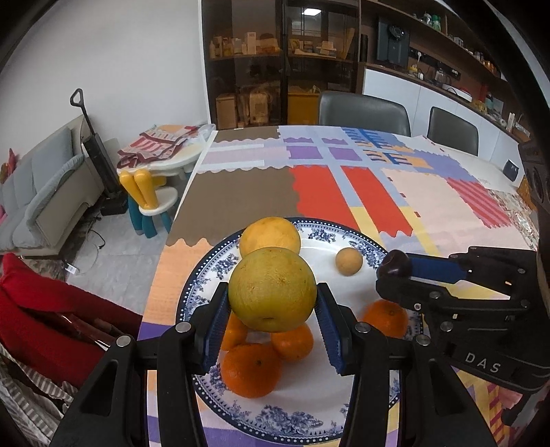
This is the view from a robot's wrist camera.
est. distance the point at [304, 286] to the big yellow-green pear at [272, 289] = 0.016 m
farther of the point at [406, 154] and the colourful patchwork cloth at [343, 192] = The point at [406, 154]
yellow-orange citrus position in the image = [270, 235]
the small tan fruit z distance from camera = 0.180 m
